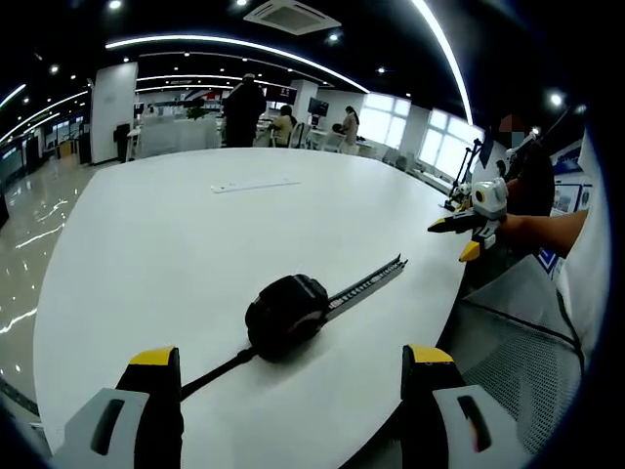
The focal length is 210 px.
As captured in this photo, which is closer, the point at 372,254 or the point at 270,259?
the point at 270,259

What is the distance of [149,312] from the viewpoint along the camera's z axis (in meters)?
0.20

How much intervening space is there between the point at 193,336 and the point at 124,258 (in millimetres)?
199

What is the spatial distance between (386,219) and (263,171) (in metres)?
0.46

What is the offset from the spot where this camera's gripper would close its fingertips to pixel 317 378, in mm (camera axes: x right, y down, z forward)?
(14, 81, 75)

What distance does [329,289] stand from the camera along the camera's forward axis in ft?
1.00

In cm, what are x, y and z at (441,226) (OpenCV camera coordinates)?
(29.8, -4.8, 36.3)

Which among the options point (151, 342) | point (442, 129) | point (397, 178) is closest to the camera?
point (151, 342)

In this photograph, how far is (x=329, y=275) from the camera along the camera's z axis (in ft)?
1.09

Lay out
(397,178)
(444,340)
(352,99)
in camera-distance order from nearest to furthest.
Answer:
(444,340) → (397,178) → (352,99)

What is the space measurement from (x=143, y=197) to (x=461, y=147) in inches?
233.71

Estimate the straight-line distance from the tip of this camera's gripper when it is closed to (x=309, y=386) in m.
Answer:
0.11

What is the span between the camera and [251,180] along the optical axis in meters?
0.62

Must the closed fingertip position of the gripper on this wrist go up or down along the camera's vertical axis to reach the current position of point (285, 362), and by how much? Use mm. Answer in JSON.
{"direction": "down", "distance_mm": 66}

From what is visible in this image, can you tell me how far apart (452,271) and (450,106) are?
227.26 inches

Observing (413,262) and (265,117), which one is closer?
(413,262)

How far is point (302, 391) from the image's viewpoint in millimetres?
176

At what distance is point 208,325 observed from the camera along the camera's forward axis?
21.4cm

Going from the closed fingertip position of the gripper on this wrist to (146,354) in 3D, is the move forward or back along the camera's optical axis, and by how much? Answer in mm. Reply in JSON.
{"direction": "back", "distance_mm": 46}

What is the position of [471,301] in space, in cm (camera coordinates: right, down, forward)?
(35.0, 10.8, 30.8)

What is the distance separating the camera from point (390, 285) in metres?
0.34

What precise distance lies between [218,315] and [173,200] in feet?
1.16

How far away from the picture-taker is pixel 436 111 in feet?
12.09

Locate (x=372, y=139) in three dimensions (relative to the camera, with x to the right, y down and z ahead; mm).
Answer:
(2130, -3268, 5294)

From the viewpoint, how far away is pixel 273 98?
3.23m

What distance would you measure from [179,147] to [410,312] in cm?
119.3

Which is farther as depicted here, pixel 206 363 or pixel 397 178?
pixel 397 178
